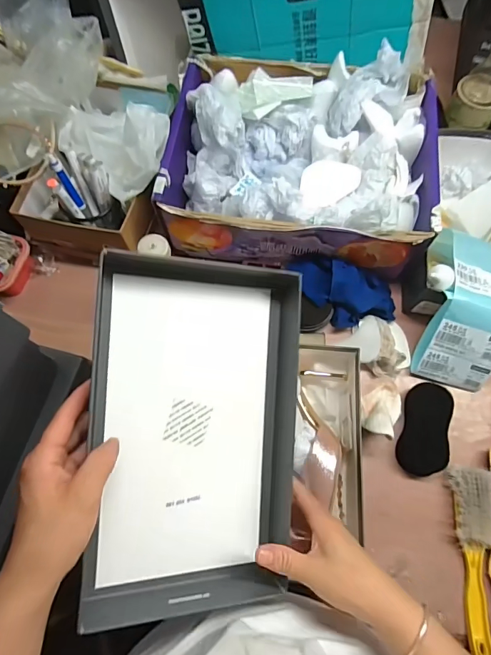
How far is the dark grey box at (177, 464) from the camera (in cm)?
37.8
